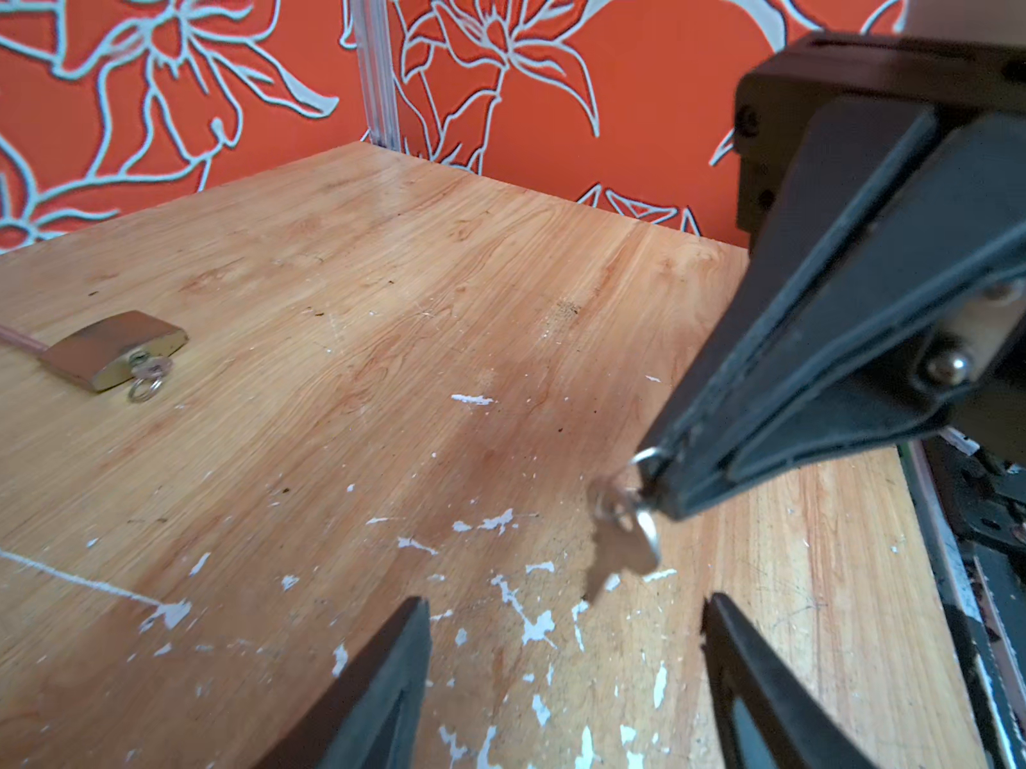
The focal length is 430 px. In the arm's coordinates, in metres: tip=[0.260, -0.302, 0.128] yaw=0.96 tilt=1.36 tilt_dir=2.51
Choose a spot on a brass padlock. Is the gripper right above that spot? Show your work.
Brass padlock: pixel (114, 349)
Spot straight below the gripper: (532, 760)
Gap right in the picture ~ -0.274 m
Gap up in the picture ~ 0.180 m
Picture right, in the arm's axes = (cos(yaw), sin(yaw)) = (cos(0.96), sin(0.96)) = (0.574, 0.819)
Picture up, in the arm's axes = (-sin(yaw), cos(yaw)) = (-0.819, 0.574)
Move = gap right * picture right + gap up * picture up = -0.274 * (0.574, 0.819) + 0.180 * (-0.819, 0.574) = (-0.305, -0.121) m
Target = tip + move = (0.260, -0.302) + (-0.305, -0.121) = (-0.045, -0.423) m
Length of the move = sqrt((-0.305)**2 + (-0.121)**2) = 0.328 m
Lined up (within 0.02 m)? 0.328 >= 0.02, so no
